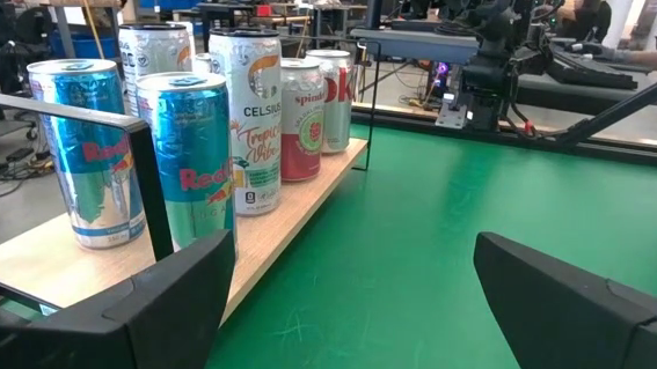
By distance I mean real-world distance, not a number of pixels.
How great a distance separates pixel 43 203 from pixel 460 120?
2.07 meters

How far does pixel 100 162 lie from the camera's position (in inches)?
10.21

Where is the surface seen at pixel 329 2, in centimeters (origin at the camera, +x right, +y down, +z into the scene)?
(1.2, -210.3, 430.4)

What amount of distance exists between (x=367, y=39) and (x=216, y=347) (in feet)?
3.36

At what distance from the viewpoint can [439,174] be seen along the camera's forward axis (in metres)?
0.56

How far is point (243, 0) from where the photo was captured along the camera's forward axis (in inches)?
154.49

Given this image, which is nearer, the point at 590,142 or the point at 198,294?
the point at 198,294

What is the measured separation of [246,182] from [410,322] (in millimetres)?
175

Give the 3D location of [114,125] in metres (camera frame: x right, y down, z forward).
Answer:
(-0.085, -0.023, 0.146)

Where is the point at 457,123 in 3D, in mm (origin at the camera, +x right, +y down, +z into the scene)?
(249, -119, 729)

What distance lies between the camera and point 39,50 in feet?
8.79

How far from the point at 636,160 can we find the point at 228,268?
780 mm

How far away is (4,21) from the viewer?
2499 mm

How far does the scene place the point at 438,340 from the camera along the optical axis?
0.908 feet

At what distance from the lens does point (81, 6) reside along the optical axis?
2949 mm

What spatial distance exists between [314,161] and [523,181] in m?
0.34

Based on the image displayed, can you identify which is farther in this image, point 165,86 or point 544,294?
point 165,86

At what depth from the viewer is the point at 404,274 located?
0.34 meters

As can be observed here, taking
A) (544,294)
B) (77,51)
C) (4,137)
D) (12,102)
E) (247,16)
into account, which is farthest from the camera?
(247,16)

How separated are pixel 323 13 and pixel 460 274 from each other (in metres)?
4.56

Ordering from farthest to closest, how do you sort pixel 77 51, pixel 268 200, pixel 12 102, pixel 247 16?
pixel 247 16 > pixel 77 51 > pixel 268 200 > pixel 12 102

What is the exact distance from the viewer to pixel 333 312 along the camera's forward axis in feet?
0.98

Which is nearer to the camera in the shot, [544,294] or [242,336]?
[544,294]
